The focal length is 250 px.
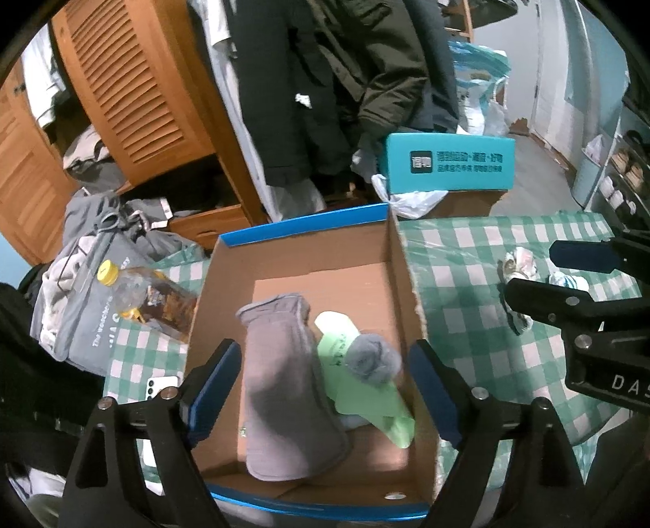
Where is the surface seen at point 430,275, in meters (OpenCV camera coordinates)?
(0.149, 0.015, 0.330)

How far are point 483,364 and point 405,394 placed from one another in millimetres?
110

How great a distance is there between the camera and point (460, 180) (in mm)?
488

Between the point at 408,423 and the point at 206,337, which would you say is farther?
the point at 206,337

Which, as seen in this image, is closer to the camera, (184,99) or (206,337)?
(206,337)

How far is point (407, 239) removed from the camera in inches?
14.40

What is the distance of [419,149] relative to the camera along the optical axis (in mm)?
459

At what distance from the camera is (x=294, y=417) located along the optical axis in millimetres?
203

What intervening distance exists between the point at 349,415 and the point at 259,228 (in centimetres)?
24.5

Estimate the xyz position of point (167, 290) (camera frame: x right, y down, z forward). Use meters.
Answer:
(-0.212, 0.033, 0.287)

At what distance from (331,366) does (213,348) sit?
142 mm

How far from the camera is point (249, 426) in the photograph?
0.646 ft

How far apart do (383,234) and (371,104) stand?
1.053ft

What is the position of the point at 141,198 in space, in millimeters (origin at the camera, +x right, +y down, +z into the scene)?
(-742, -274, 787)

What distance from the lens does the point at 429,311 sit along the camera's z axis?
298mm

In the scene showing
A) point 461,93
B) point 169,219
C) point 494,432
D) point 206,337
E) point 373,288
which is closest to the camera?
point 494,432

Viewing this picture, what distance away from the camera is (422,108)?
443 millimetres

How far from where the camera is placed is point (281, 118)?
1.528ft

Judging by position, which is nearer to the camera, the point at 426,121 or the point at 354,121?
the point at 426,121

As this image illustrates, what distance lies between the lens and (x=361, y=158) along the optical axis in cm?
61.0

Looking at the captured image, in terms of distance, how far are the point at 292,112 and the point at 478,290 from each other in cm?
49.3

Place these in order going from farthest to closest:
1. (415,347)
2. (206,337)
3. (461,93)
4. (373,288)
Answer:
(461,93) > (373,288) > (206,337) > (415,347)

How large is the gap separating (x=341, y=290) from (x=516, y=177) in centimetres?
126.3
